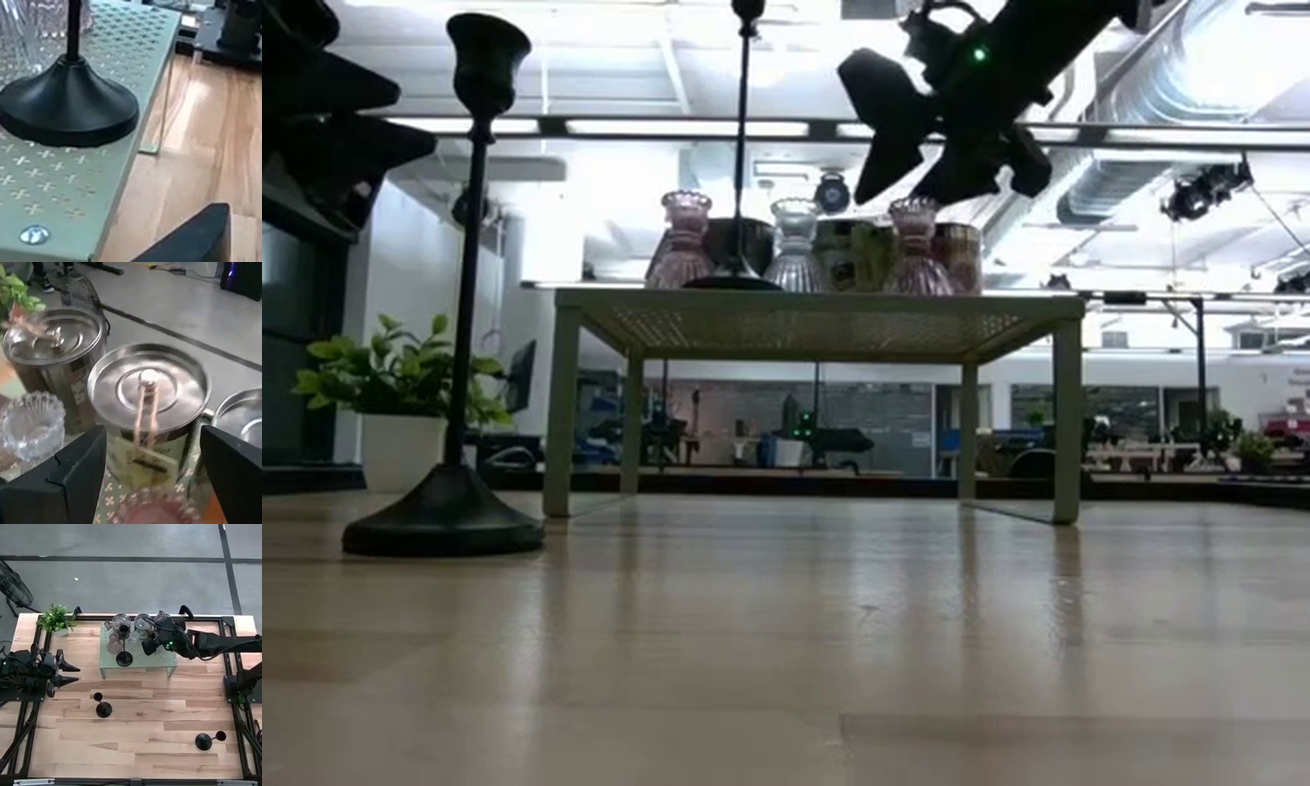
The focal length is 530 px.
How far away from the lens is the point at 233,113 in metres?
0.633

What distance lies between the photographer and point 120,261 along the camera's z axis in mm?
401

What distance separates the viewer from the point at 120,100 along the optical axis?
291 millimetres

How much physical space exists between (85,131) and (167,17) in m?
0.229

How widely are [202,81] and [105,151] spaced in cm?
46.0

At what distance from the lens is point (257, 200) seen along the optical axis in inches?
18.85

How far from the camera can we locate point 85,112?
0.274 metres

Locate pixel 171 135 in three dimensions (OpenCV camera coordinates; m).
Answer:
(0.044, 0.004, 0.574)

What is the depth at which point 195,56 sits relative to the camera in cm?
76.4

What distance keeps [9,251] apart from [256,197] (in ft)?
1.052

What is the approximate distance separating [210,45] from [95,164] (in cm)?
54.4

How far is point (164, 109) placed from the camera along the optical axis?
0.616 meters

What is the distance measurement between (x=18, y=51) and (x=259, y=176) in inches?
10.90

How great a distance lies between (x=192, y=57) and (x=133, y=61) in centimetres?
41.3

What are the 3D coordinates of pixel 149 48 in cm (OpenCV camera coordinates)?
(1.5, -6.0, 39.9)

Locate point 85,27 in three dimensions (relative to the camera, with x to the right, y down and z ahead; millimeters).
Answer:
(-30, -76, 412)

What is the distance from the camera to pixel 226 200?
47.6cm

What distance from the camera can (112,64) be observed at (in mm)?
367
